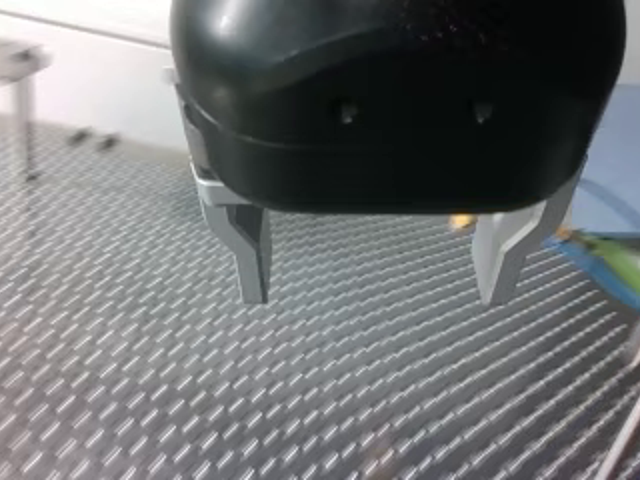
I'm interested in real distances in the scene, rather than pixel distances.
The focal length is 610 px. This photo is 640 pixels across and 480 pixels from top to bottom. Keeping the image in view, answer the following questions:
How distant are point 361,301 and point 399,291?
4.4 centimetres

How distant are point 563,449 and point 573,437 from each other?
0.055 ft

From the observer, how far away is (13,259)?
405mm

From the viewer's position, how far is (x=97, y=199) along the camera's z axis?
51.7 cm

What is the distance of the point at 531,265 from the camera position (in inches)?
23.27

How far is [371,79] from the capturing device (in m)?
0.08

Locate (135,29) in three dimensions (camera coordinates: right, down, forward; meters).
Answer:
(-0.297, -0.339, 0.997)

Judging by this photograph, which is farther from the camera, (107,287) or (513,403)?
(107,287)

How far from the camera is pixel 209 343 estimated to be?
0.37m

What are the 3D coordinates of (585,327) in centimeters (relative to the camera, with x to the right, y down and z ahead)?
(21.5, 7.1, 49.0)

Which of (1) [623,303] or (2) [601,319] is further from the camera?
(1) [623,303]

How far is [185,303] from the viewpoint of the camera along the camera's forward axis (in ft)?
1.31

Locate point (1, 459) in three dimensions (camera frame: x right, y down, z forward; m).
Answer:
(-0.135, 0.093, 0.258)

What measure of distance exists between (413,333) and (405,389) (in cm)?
6.8

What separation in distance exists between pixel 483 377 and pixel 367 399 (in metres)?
0.09

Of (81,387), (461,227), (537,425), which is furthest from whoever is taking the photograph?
(461,227)

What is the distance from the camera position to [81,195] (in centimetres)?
51.9

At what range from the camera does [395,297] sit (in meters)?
0.47

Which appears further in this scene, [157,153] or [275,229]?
[157,153]

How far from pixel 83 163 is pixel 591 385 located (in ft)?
1.57

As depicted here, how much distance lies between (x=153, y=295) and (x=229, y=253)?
0.09m

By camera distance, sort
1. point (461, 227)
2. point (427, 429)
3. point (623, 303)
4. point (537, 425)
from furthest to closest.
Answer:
point (461, 227), point (623, 303), point (537, 425), point (427, 429)

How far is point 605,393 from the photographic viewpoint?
40.4cm
